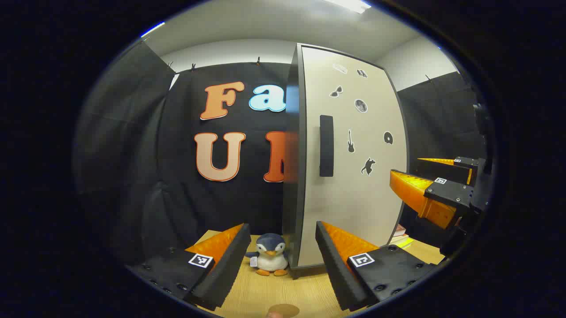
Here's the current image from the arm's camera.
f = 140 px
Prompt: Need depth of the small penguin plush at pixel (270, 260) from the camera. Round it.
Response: around 0.40 m

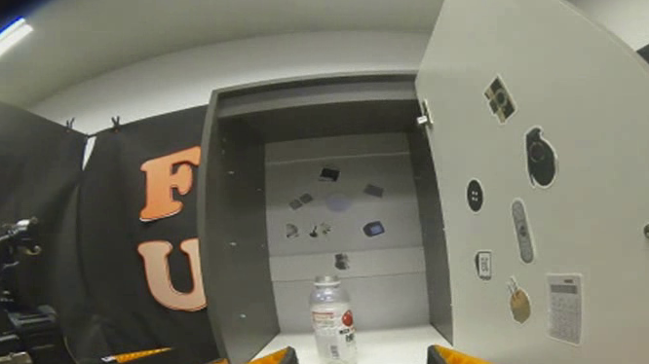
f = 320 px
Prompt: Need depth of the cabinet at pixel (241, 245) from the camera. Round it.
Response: around 0.56 m

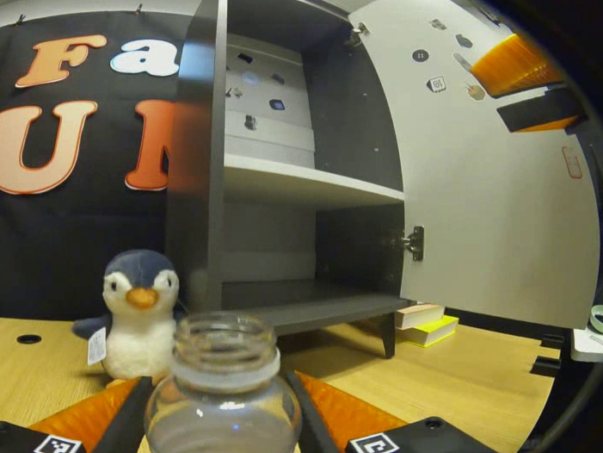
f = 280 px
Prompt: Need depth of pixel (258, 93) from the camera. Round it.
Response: around 0.66 m

